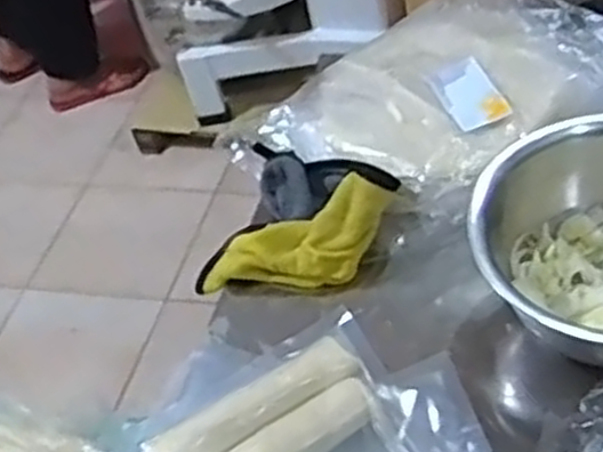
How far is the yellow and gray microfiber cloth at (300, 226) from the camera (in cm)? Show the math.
Edges: (198, 293), (398, 180)
Real size: about 17.5 cm
Size in pixels = sqrt((398 - 198)^2 + (293 - 180)^2) = 230 px
Focal length: about 850 px
Distance from the camera = focal length * real size / size in pixels = 850 * 17.5 / 230 = 64.7 cm
